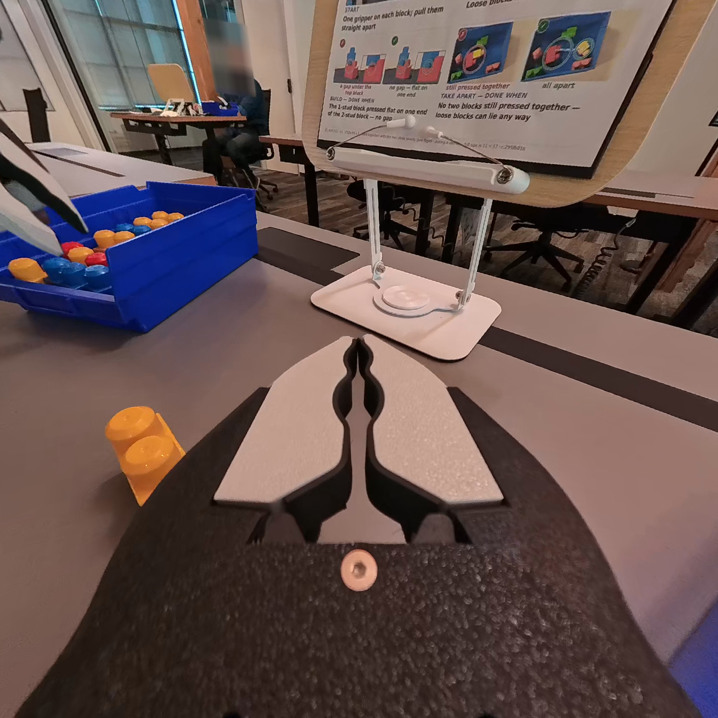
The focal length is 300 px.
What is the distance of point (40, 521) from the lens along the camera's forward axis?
19.4 cm

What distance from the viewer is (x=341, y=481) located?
7.1cm

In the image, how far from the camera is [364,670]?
0.040m

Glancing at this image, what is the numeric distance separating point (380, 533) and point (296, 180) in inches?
213.55

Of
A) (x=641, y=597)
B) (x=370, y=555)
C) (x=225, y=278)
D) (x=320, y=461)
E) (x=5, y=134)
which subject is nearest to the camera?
(x=370, y=555)

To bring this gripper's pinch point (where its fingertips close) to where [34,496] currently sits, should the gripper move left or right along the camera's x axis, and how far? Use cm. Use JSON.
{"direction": "left", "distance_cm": 22.3}

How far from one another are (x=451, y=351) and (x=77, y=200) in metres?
0.555

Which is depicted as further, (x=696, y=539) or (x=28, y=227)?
(x=28, y=227)

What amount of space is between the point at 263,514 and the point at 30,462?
28.3cm

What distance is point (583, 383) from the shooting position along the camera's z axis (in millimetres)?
301

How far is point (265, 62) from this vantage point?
4259 mm

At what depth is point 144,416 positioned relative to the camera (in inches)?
7.52

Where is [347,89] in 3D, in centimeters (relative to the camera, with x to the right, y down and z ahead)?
(-1.2, -28.5, 31.9)

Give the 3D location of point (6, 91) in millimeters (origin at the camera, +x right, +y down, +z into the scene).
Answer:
(-4676, -3541, 3992)

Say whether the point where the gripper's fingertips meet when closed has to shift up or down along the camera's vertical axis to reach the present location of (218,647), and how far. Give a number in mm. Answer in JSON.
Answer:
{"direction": "down", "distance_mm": 48}

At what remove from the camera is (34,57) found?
3.938 meters

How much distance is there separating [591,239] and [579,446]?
3379 mm

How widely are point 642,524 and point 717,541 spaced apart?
0.042 meters

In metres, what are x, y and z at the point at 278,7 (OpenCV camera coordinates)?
(-1.032, -4.521, 3.876)

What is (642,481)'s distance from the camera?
8.72 inches

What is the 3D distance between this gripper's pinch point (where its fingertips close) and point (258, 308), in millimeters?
296

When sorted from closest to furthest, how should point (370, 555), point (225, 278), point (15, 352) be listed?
point (370, 555) → point (15, 352) → point (225, 278)

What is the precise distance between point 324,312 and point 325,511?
1.120ft

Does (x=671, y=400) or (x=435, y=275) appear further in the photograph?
(x=435, y=275)

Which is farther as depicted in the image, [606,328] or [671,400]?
[606,328]

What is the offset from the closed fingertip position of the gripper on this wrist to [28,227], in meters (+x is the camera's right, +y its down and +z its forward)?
(-0.299, -0.110, 0.128)

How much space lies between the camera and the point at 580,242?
2693 mm
